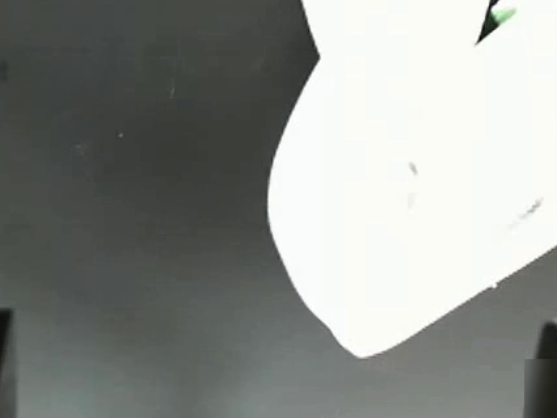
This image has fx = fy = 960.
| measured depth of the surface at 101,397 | 480 mm |
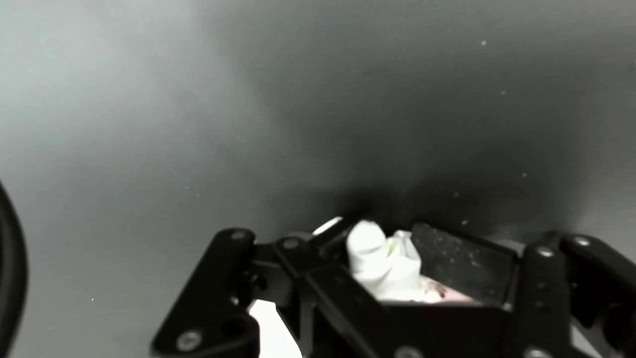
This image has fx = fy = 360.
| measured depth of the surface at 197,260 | 200 mm |
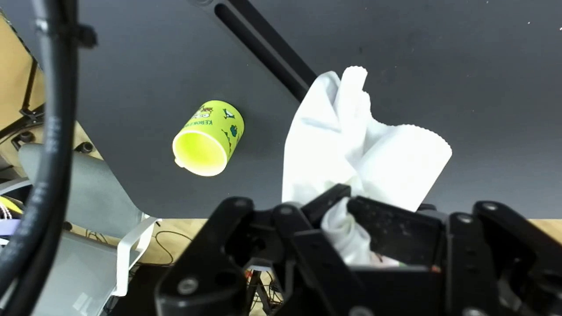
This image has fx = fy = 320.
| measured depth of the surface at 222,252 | 97 mm |
